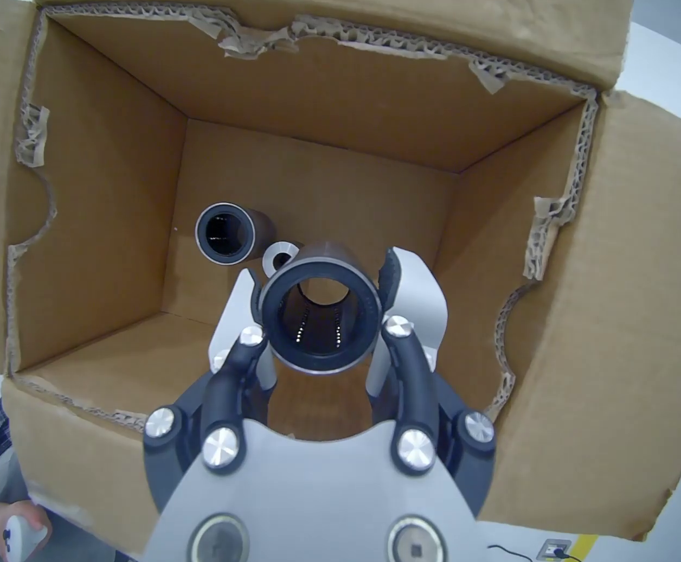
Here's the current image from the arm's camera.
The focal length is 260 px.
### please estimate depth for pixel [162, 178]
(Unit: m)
Looks like 0.239 m.

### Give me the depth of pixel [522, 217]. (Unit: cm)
About 14.3 cm from the camera.

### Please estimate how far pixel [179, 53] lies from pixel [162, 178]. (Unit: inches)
Close to 5.3 in.

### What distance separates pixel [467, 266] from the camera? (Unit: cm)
I'd estimate 20.1 cm.

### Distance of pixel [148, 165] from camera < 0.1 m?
No

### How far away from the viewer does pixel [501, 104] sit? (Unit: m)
About 0.129 m from the camera.

